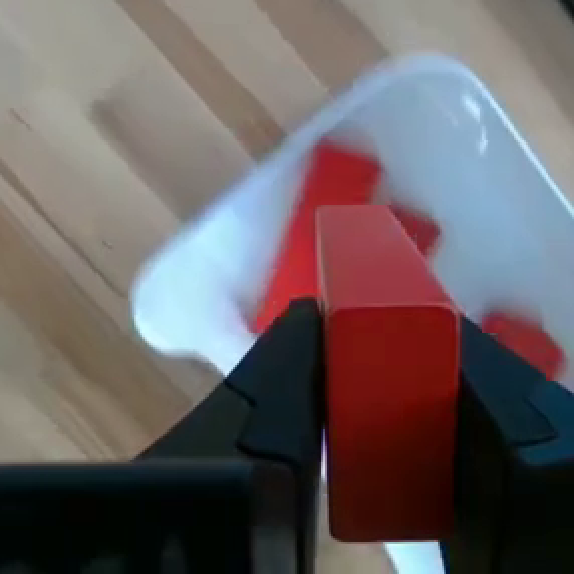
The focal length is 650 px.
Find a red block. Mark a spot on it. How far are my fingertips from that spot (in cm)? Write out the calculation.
Where the fingertips would meet: pixel (365, 323), depth ≈ 10.9 cm
Red block: pixel (390, 310), depth ≈ 7.2 cm
Ahead = object depth - fingertip depth = 7.2 - 10.9 = -3.7 cm
Right of the fingertips ≈ -0.1 cm
Down from the fingertips ≈ -0.8 cm
Straight-line distance = √(ahead² + right² + down²) = √((-3.7)² + (-0.1)² + (-0.8)²) = 3.8 cm
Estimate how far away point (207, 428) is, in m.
0.064
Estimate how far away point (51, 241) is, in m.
0.298
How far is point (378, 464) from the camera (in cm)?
7.5
